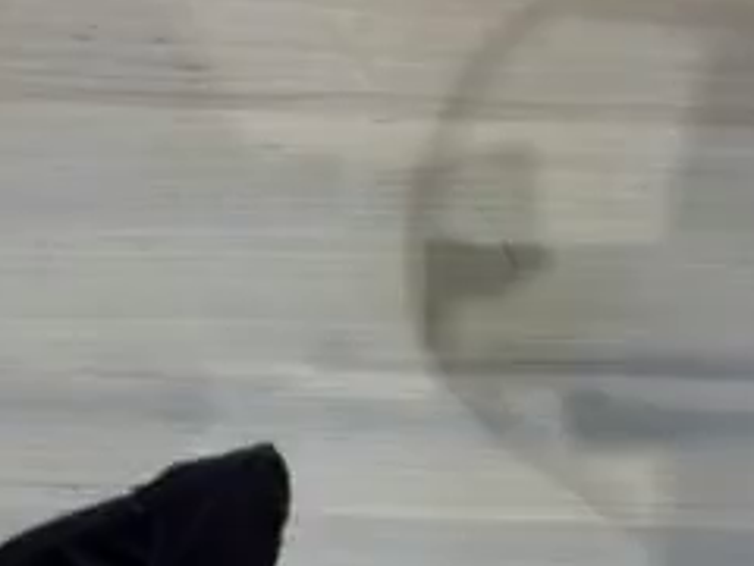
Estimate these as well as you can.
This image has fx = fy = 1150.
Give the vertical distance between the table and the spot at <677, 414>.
It's 0.0 centimeters up.
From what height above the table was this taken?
The camera is at 39.9 centimeters.
